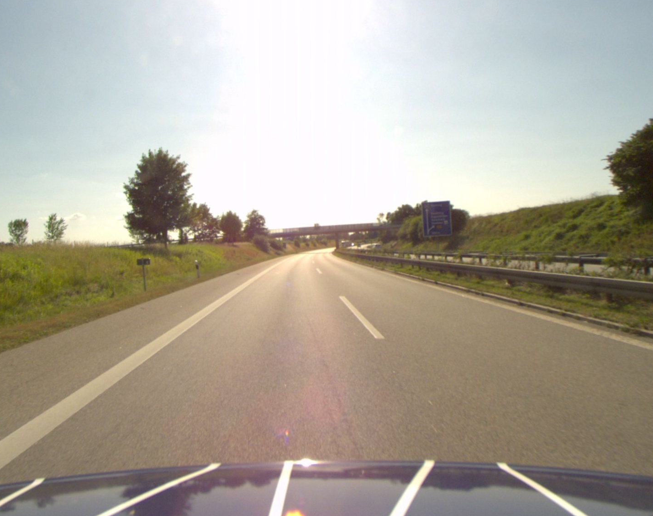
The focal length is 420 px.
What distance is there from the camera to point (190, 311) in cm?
1101

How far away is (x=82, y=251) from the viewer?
2330 cm

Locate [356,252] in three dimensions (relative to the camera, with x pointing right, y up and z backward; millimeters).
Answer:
(3310, 677, -51357)

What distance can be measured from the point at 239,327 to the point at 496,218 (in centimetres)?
5987

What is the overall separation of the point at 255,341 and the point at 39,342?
13.6ft

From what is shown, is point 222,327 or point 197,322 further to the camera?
point 197,322

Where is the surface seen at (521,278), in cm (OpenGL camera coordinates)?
(504, -53, -1155)

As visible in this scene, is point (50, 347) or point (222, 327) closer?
point (50, 347)

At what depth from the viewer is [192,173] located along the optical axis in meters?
40.5

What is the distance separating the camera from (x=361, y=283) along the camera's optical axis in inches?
750

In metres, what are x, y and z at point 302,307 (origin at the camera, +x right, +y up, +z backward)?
(-0.77, -1.39, -11.66)

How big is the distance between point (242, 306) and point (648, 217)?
32919mm

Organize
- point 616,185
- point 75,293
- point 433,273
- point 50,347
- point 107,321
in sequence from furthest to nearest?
point 616,185 > point 433,273 > point 75,293 > point 107,321 > point 50,347

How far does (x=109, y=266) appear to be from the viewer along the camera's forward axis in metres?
20.2

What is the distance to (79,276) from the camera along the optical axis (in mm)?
17316

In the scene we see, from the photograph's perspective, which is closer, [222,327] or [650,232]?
[222,327]

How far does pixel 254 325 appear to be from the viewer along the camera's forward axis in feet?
29.2

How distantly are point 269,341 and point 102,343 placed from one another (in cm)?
307

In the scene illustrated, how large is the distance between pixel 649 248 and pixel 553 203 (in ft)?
70.1

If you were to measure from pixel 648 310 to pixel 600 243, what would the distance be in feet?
98.1

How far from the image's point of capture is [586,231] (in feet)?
122

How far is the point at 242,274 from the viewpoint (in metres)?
25.7

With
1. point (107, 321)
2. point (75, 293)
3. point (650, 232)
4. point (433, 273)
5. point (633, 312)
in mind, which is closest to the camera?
point (633, 312)
